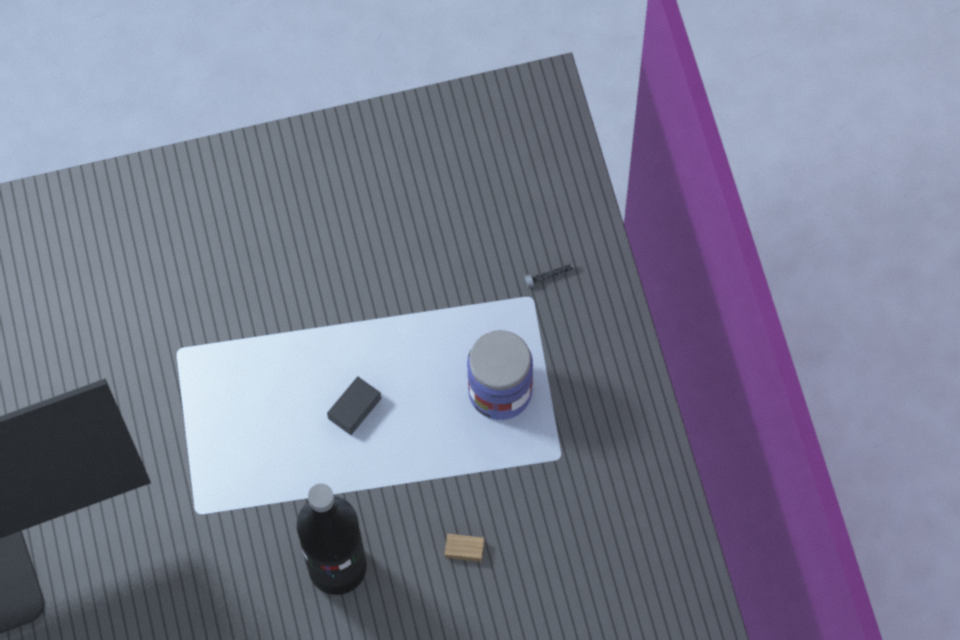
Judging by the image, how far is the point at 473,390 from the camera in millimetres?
3149

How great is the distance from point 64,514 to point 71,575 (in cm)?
12.6

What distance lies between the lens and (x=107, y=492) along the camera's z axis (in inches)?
119.35

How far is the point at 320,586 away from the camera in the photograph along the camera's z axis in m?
3.10

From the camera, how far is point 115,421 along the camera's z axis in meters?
2.83

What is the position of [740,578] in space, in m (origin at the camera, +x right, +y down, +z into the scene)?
(0.400, 0.397, 3.724)

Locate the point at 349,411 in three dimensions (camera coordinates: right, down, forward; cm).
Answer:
(-17.1, 12.0, 318.7)

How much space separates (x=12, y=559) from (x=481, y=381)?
649 millimetres

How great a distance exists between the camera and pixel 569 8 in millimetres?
4477

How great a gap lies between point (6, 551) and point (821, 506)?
1046 millimetres

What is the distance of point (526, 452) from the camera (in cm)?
319.1

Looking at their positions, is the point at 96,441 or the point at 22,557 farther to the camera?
the point at 22,557

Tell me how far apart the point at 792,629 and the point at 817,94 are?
133.2cm

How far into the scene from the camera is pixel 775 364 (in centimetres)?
306.7

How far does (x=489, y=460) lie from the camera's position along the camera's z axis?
3.19 metres

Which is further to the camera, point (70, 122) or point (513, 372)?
point (70, 122)

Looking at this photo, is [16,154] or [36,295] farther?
[16,154]
